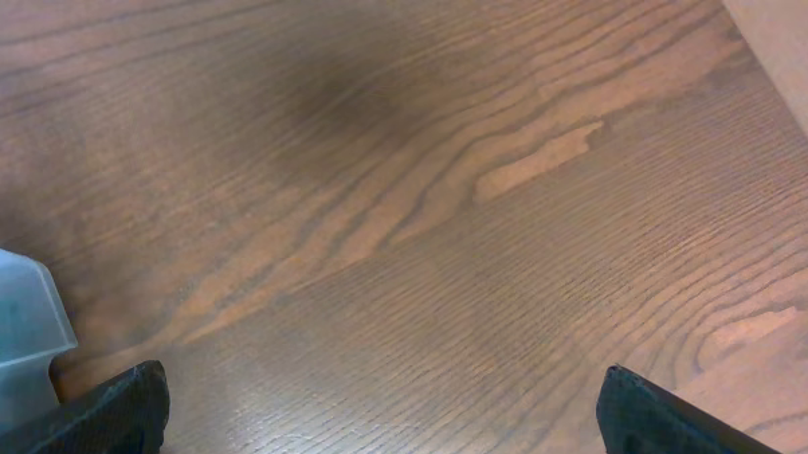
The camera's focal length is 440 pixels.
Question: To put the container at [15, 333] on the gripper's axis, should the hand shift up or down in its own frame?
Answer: down

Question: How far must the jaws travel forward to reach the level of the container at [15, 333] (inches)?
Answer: 5

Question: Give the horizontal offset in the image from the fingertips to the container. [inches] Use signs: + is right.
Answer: -8

